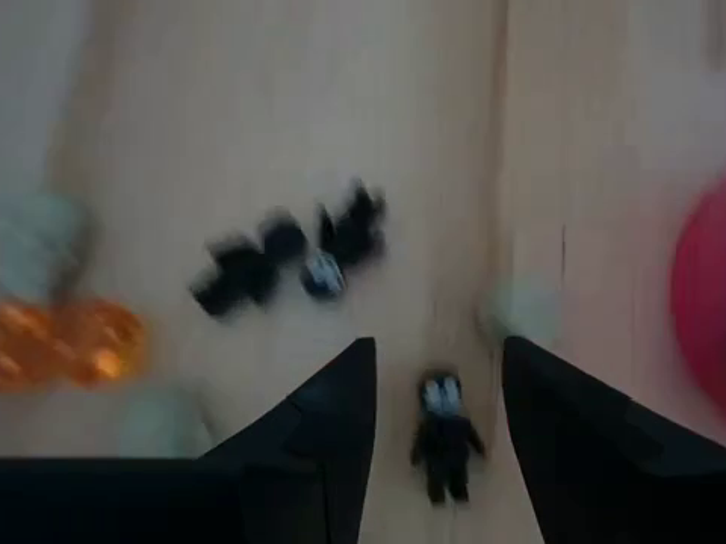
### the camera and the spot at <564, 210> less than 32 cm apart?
yes

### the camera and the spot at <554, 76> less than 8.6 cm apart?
no

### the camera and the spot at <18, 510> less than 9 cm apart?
yes

